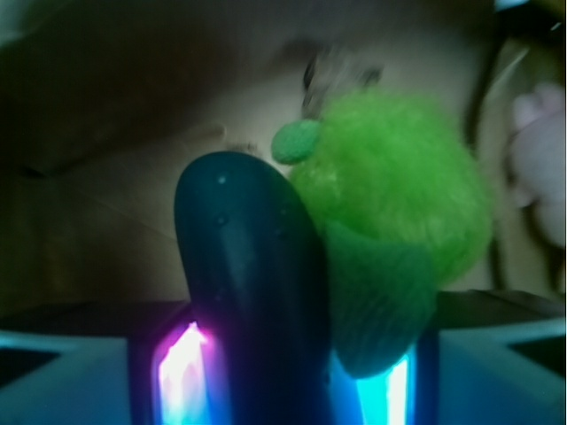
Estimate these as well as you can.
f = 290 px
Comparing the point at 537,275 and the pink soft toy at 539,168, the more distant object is the point at 537,275.
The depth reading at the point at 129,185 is 13.5 centimeters.
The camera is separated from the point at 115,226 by 13.6 centimeters.
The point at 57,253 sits 13.2 centimeters from the camera.
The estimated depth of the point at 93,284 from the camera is 13.6 centimeters.
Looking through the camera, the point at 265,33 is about 12.2 centimeters away.
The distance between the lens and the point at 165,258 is 13.8 centimeters.
